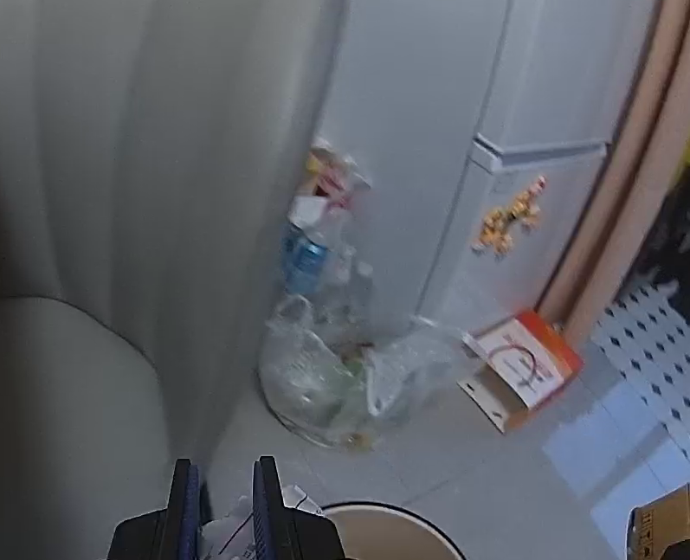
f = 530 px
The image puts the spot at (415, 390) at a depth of 37.8 inches.
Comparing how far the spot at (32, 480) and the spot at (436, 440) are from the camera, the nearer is the spot at (32, 480).
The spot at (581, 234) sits 46.9 inches from the camera.
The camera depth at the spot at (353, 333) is 42.6 inches.
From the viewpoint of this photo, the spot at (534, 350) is 47.5 inches away.
